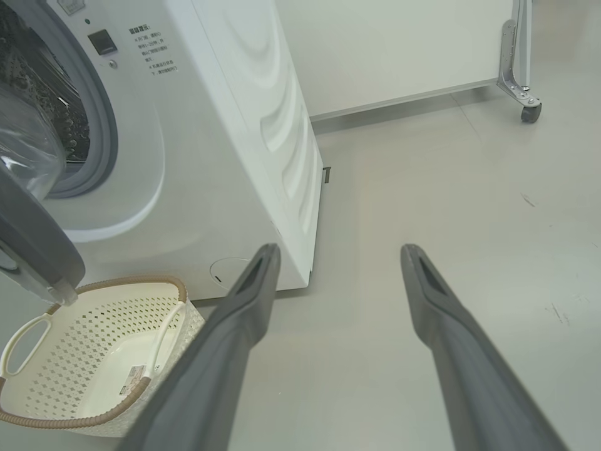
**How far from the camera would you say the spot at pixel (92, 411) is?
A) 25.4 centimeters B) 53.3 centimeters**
B

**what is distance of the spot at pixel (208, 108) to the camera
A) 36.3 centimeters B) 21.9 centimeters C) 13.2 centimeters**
A

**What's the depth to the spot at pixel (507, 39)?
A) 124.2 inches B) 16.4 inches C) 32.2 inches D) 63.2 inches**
C

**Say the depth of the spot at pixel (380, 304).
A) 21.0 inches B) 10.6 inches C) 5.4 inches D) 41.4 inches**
A

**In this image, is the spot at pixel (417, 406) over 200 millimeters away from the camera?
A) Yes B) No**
A

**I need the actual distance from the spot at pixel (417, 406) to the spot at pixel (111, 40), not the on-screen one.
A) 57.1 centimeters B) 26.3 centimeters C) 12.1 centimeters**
A

